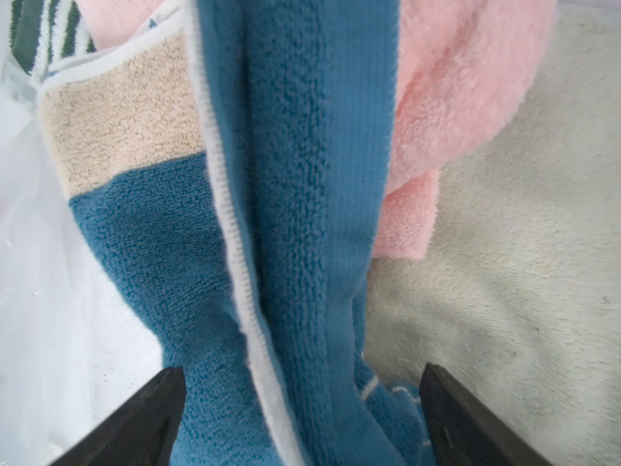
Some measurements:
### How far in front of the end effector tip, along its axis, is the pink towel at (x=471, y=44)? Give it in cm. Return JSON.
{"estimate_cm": 3.2}

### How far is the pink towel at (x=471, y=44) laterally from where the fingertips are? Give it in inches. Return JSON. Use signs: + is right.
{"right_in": 2.0}

